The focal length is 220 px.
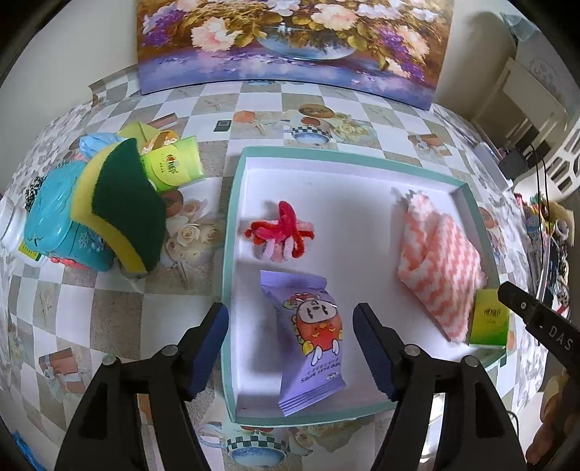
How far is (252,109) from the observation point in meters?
0.265

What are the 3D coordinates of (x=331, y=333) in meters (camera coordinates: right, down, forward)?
(0.028, 0.056, 0.137)

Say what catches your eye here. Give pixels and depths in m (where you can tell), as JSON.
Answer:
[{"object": "teal container", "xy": [54, 217]}, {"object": "purple wipes pack", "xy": [308, 337], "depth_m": 0.125}, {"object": "green-and-yellow sponge", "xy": [123, 203], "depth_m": 0.118}]

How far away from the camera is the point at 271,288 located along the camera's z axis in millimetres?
142

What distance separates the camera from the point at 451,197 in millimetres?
243

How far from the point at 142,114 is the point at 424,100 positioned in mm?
537

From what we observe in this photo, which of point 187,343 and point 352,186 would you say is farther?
point 352,186

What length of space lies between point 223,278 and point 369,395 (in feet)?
0.496

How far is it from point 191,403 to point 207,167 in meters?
0.229

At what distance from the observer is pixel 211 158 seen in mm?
224

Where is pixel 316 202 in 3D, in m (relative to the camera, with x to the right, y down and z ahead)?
(0.027, -0.045, 0.210)

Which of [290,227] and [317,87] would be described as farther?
[317,87]

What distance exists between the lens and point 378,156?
0.254m

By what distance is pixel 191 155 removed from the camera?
18.6 centimetres

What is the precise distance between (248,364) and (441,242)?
7.97 inches

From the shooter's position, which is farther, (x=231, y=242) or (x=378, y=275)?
(x=378, y=275)

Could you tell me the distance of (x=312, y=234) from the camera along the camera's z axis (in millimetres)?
183

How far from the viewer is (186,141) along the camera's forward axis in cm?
18.4
